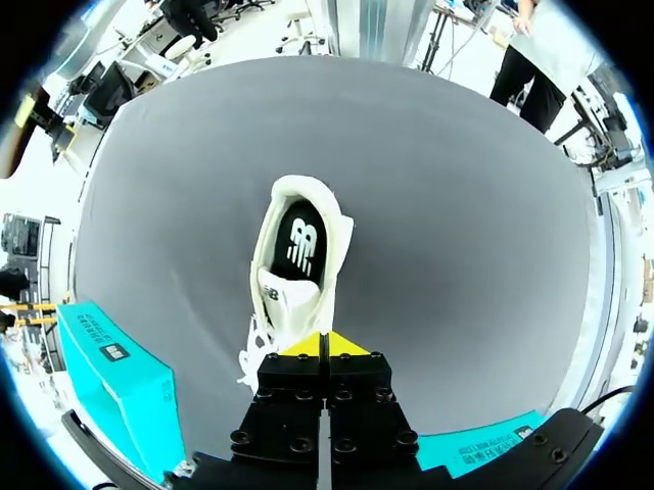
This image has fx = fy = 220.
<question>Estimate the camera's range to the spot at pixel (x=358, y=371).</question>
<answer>about 7.1 cm</answer>
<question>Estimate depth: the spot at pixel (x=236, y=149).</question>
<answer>about 29.6 cm</answer>
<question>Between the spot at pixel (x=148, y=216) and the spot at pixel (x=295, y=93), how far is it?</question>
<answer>about 35.0 cm</answer>
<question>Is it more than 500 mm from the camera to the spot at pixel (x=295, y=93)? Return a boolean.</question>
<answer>false</answer>
